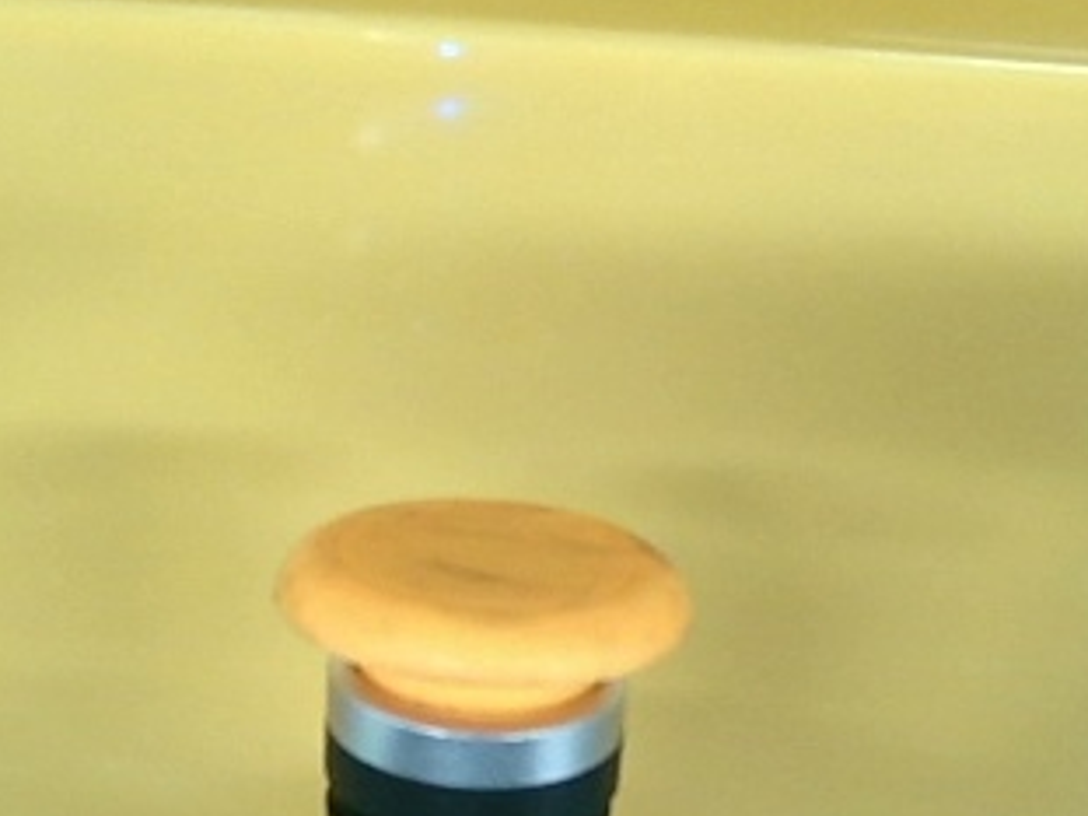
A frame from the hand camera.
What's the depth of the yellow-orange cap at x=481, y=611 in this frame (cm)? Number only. 13
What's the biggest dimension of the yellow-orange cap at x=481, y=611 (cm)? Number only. 4
